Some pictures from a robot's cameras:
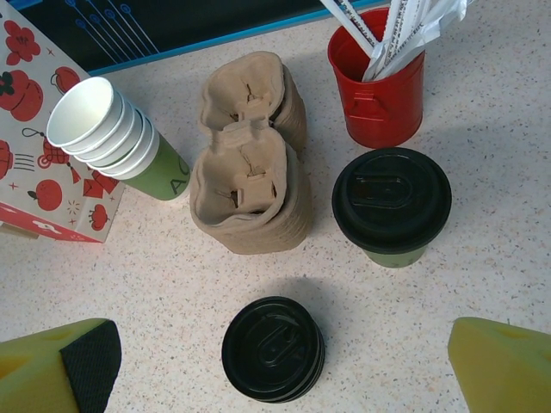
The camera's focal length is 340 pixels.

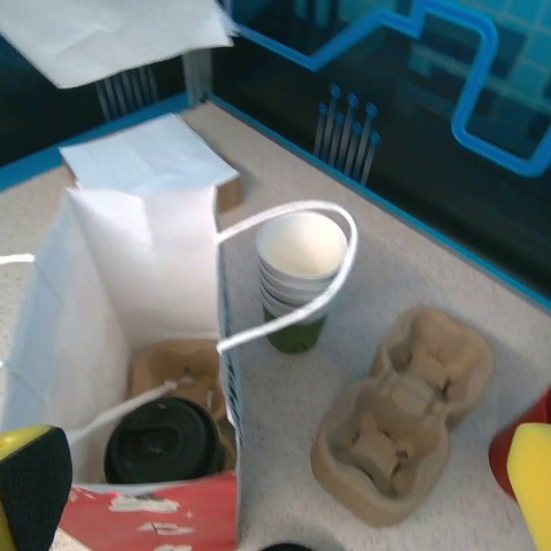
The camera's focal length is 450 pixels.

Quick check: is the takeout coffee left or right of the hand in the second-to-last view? right
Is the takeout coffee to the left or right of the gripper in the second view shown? left
